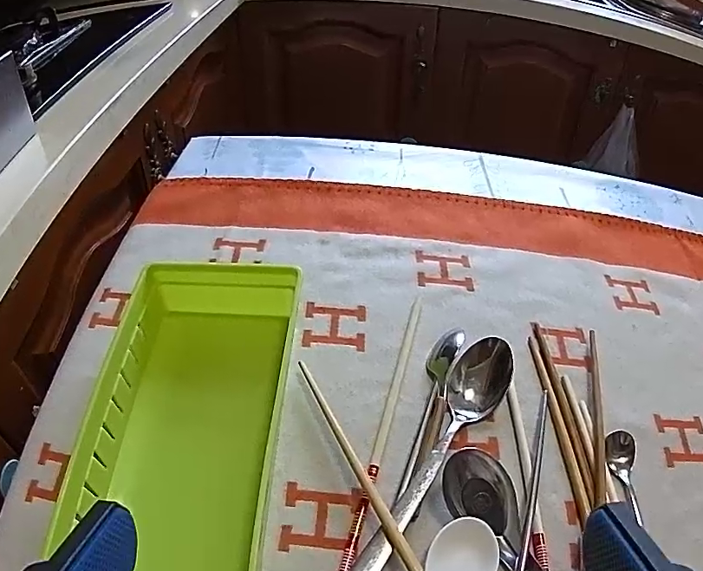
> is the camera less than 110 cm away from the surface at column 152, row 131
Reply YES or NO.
YES
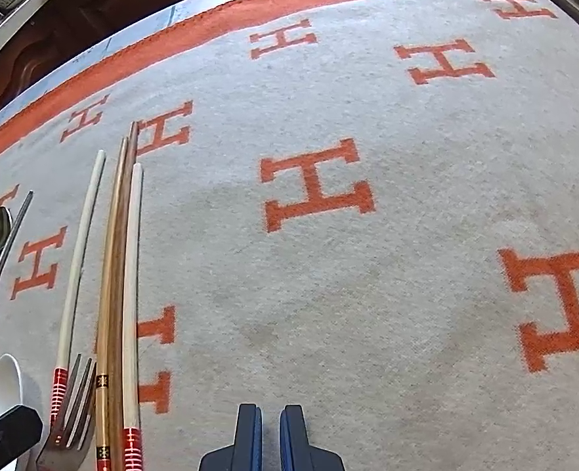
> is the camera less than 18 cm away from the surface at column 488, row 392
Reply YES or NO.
YES
